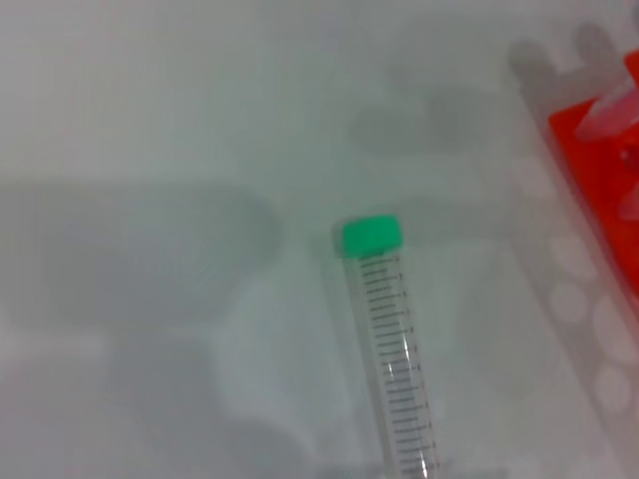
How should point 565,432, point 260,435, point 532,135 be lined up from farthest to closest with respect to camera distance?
1. point 532,135
2. point 565,432
3. point 260,435

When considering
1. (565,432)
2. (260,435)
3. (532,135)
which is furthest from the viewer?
(532,135)

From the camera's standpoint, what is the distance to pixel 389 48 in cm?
25.3

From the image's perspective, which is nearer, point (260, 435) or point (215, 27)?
point (260, 435)

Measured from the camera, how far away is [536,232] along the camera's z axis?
24.8 centimetres

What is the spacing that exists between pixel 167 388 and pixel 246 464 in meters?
0.036

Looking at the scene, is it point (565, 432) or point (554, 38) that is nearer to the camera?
point (565, 432)

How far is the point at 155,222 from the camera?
0.212m

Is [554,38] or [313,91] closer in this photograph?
[313,91]

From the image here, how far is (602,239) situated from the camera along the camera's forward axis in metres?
0.254

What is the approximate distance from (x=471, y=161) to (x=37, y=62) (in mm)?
168

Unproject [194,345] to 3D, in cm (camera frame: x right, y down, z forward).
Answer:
(-4.0, 3.5, 20.5)

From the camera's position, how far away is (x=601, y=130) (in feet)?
0.793

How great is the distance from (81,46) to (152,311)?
100 millimetres

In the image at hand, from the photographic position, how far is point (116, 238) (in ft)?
0.682

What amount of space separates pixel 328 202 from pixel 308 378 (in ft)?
0.216

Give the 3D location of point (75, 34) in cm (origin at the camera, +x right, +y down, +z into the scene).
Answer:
(-8.6, -7.5, 22.2)

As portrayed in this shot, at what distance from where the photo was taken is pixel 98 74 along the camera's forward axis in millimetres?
221

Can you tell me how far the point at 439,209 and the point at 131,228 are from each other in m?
0.117

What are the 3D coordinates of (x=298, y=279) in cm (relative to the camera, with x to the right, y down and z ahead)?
(-0.5, 1.4, 21.9)

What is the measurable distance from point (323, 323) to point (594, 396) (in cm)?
11.0

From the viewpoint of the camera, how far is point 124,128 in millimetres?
218

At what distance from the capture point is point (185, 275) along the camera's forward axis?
0.210 m
